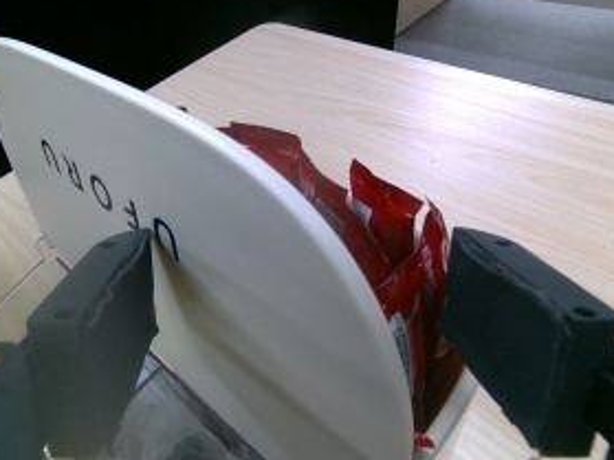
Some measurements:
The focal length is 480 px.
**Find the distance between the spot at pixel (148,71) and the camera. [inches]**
Around 35.2 inches.

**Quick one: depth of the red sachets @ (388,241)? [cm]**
That's 13.3 centimetres.

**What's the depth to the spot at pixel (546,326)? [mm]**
74 millimetres, roughly.

